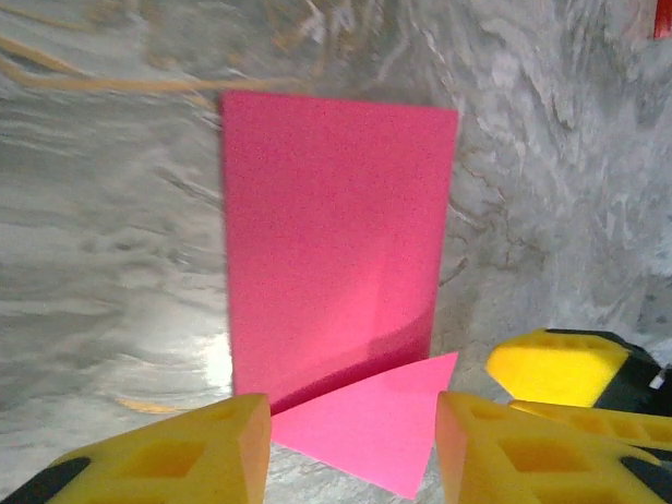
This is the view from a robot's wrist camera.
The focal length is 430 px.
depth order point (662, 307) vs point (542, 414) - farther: point (662, 307)
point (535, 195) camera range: 238 millimetres
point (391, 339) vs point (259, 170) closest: point (259, 170)
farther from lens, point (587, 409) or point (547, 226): point (547, 226)
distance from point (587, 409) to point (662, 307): 561 millimetres
